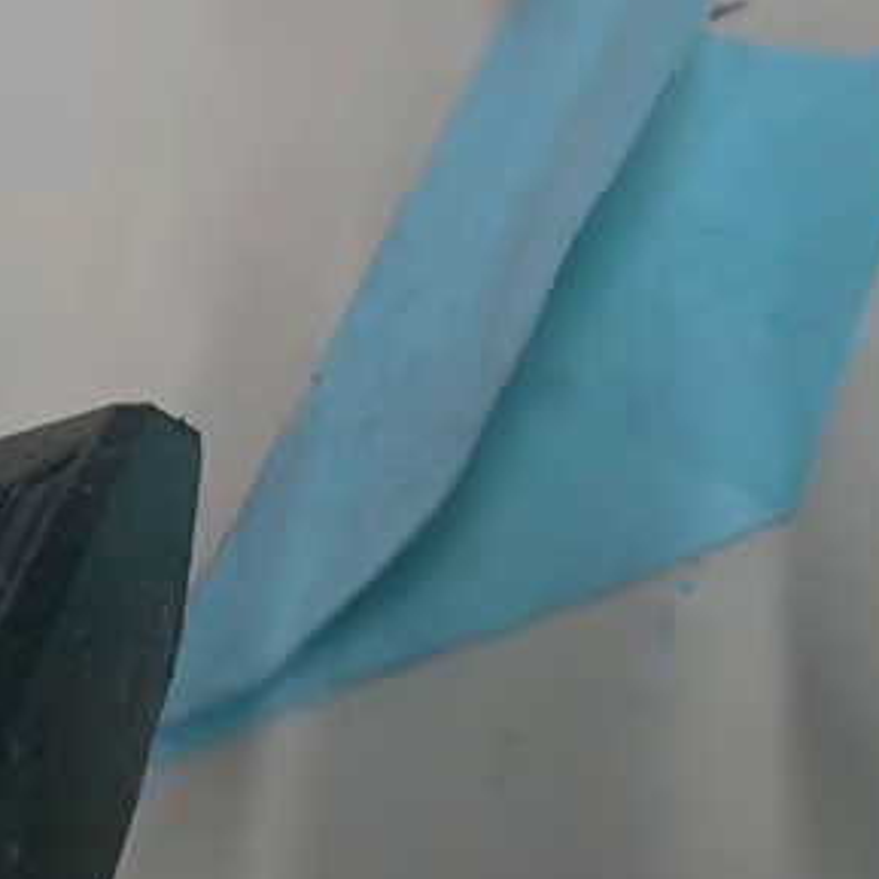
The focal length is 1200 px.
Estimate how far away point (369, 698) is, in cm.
15.3
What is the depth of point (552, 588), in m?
0.15
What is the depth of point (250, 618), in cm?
15.5
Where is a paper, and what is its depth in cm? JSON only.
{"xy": [579, 381], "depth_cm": 16.6}
